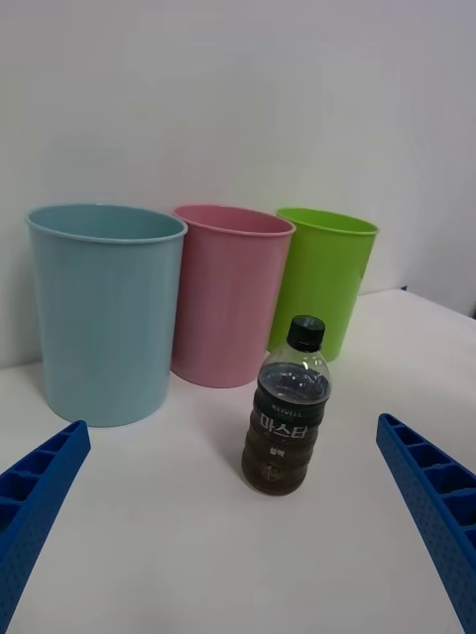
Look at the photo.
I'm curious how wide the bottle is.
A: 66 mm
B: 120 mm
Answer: A
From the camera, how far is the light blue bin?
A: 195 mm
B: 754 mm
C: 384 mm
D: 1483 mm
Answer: C
